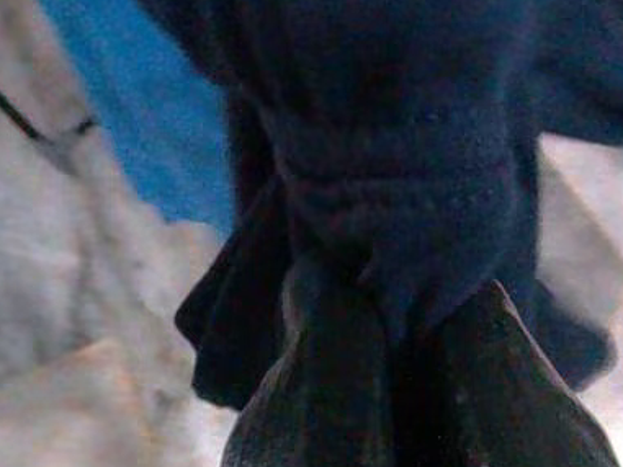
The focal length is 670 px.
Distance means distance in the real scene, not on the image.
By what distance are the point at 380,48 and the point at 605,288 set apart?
30.23 inches

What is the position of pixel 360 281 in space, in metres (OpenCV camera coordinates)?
(0.005, 0.005, 0.070)

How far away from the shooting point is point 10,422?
818 millimetres

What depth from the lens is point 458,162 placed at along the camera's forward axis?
68mm

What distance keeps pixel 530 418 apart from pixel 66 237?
925 millimetres

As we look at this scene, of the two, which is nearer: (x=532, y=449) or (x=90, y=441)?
(x=532, y=449)

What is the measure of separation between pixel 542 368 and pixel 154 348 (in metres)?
0.80

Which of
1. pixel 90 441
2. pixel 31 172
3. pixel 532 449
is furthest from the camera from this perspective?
pixel 31 172

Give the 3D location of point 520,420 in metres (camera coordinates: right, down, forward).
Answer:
(0.019, 0.017, 0.059)

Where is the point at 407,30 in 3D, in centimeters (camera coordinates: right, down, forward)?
(1.0, -2.1, 6.7)

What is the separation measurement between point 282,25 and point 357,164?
0.02 metres

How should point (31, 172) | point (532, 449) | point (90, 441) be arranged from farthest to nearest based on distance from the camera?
point (31, 172) → point (90, 441) → point (532, 449)

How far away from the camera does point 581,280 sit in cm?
76.2

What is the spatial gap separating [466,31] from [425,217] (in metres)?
0.02

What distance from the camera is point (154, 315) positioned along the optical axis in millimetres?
840

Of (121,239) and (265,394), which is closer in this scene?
(265,394)

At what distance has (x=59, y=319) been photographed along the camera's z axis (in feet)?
2.83

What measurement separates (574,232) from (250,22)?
788 mm

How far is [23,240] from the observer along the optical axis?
923 millimetres

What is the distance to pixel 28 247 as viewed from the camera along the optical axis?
3.006ft

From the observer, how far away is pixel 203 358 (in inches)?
5.48

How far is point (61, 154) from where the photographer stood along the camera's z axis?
968 millimetres

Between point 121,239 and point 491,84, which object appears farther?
point 121,239
